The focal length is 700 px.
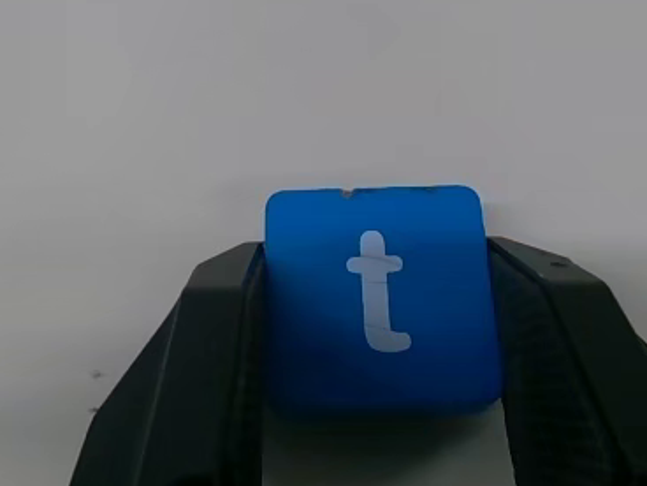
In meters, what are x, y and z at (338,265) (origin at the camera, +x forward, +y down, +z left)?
(0.094, 0.003, -0.002)

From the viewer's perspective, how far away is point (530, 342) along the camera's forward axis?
0.079 m

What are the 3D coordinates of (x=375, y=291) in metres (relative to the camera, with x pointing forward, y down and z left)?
(0.093, 0.006, -0.007)

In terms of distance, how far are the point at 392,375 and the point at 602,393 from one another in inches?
1.16

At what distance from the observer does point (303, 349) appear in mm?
90

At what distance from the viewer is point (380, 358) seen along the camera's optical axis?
0.090 m

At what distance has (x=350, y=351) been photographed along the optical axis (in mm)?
90

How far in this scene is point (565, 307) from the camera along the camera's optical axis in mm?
74

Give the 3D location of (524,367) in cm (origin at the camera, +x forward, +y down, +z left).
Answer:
(8.1, 1.4, -2.3)

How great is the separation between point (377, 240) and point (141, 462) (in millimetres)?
45

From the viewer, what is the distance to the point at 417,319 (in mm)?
91

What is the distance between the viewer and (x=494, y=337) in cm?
9.0

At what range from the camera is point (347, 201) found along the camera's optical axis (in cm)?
9.8

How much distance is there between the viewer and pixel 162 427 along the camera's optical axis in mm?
63

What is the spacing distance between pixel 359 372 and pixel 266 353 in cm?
1.2
